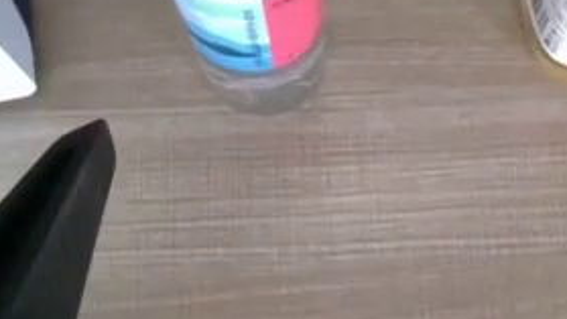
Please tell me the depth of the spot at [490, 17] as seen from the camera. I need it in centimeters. 31.3cm
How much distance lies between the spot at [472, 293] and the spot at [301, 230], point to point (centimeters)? 7.7cm
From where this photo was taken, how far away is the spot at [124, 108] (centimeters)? 30.9cm
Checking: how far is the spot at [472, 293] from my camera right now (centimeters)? 27.1cm
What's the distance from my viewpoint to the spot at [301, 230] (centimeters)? 28.4cm
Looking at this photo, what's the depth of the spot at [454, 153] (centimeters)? 29.1cm
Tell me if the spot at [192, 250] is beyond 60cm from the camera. No
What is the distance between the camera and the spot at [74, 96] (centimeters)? 31.3cm
